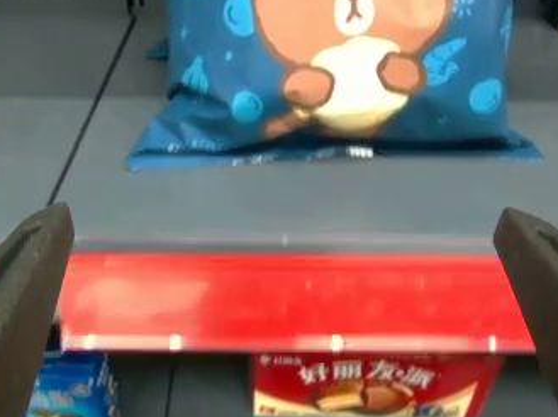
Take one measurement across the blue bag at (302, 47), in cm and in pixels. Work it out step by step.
Real size ≈ 17.2 cm
Edges: (168, 52), (507, 41)
Size in the image = √((507 - 168)² + (52 - 41)²) = 339 px
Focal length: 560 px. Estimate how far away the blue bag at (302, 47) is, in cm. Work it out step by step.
Depth = focal length · real size / size in the image = 560 · 17.2 / 339 = 28.4 cm
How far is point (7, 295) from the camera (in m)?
0.09
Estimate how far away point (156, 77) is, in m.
0.37
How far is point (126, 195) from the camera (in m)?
0.27
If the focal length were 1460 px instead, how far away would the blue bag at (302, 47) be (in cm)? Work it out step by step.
Depth = focal length · real size / size in the image = 1460 · 17.2 / 339 = 74.1 cm
